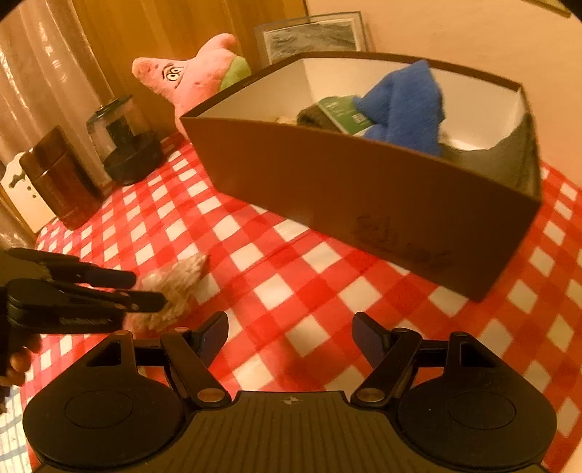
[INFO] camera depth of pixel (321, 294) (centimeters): 22.9
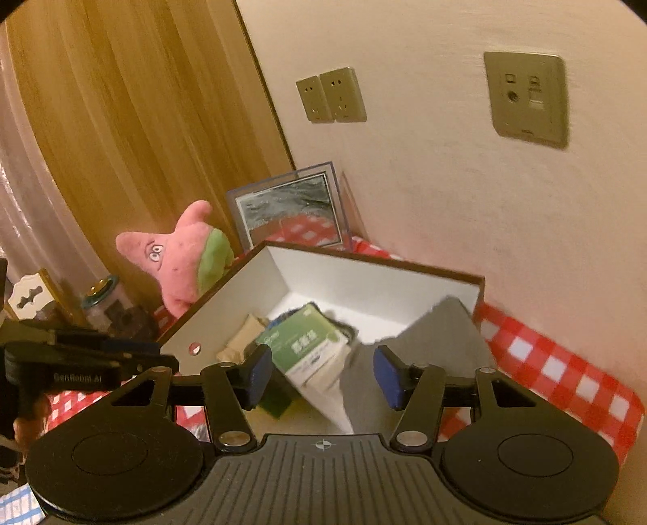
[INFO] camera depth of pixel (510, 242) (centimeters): 31.5
